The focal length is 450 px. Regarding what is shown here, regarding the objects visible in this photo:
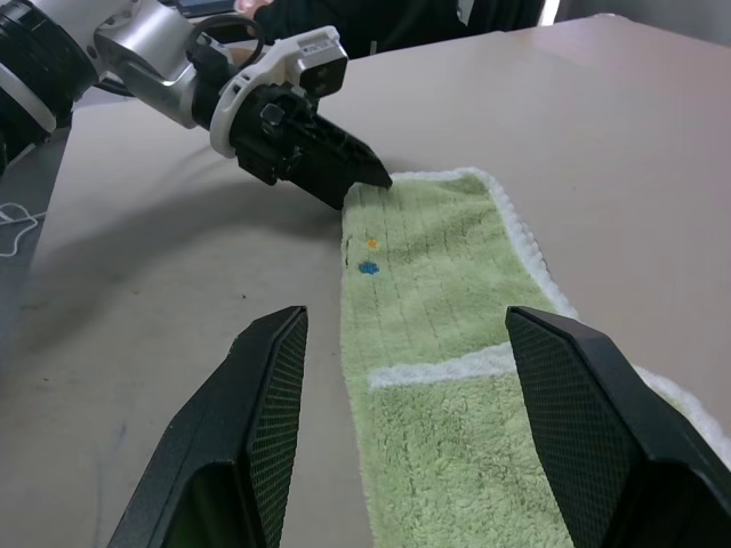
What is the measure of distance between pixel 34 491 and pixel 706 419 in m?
0.290

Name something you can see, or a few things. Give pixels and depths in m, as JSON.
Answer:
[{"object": "towel", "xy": [447, 297], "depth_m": 0.255}]

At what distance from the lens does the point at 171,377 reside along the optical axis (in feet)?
0.756

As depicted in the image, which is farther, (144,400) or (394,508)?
(144,400)

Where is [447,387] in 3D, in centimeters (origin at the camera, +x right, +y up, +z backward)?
(4.0, -5.2, -20.7)

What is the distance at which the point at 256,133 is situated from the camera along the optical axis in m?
0.301

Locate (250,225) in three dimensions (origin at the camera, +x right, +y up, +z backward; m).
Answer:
(-0.078, 0.035, -0.320)

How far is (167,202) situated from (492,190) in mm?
248

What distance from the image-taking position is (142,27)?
0.291 meters

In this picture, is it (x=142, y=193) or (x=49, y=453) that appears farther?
(x=142, y=193)

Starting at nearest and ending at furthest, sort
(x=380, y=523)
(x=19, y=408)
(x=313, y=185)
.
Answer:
(x=380, y=523), (x=19, y=408), (x=313, y=185)

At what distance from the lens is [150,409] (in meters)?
0.218

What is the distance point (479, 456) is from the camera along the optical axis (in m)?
0.182

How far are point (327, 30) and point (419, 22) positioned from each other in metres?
0.629

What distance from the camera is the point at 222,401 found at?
0.067 metres

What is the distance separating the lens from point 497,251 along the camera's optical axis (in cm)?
28.4

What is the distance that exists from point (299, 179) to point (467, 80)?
0.301 m

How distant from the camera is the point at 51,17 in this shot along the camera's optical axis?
0.853 feet
